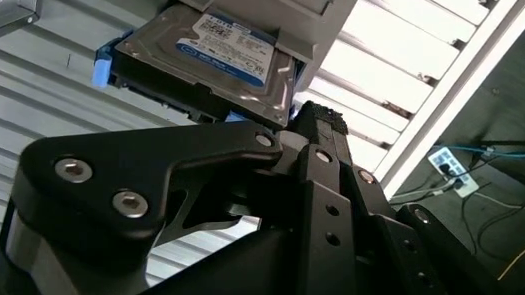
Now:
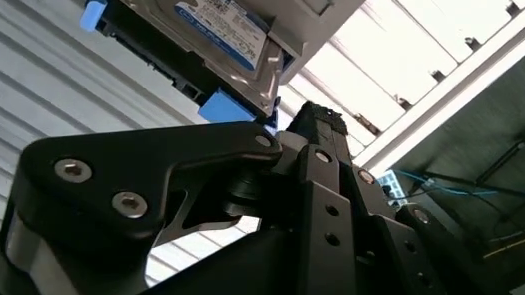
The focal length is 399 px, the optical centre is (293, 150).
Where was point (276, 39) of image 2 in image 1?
[284, 49]
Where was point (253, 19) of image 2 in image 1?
[258, 35]
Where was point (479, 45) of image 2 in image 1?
[495, 2]
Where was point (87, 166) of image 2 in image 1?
on the gripper
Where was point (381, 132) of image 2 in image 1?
[413, 114]
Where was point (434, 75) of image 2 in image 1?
[454, 44]
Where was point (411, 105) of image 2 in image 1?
[437, 81]
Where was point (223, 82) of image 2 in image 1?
[233, 104]
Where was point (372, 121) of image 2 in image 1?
[401, 105]
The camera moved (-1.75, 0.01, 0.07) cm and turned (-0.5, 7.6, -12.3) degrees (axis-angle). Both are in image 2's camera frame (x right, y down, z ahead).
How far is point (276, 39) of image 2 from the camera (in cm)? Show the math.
In image 1: (284, 49)
Lens distortion: small
Corrected for the turn = (284, 49) rotated by (0.5, -7.6, 12.3) degrees = (253, 39)
Shift in x = 253 - 276 = -23 px
Pixels from centre = 253 - 293 = -40 px
Depth = (focal length * move right - pixels from centre * move ahead) / shift = (399 * (-1.75) - (-40) * 0.07) / (-23) = (-698.25 - (-2.8)) / (-23) = -695.45 / (-23) = 30.2 cm
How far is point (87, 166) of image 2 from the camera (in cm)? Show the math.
In image 1: it moves with the camera, so can't triangulate
Estimated depth: about 7.4 cm
